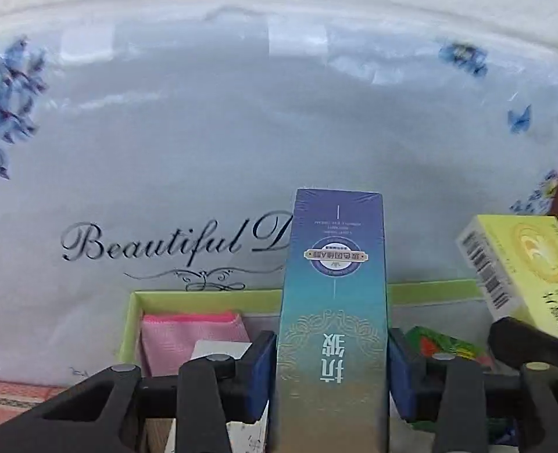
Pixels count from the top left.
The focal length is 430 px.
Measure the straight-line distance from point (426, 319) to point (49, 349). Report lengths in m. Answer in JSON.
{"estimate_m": 0.283}
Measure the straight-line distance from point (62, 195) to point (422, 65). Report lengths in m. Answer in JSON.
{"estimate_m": 0.211}
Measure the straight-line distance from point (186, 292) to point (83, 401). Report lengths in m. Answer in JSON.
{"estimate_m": 0.183}
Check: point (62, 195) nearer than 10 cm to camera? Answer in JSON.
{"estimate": false}
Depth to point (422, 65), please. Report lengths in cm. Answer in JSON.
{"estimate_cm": 21.1}
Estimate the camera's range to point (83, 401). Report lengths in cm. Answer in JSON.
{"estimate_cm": 8.5}
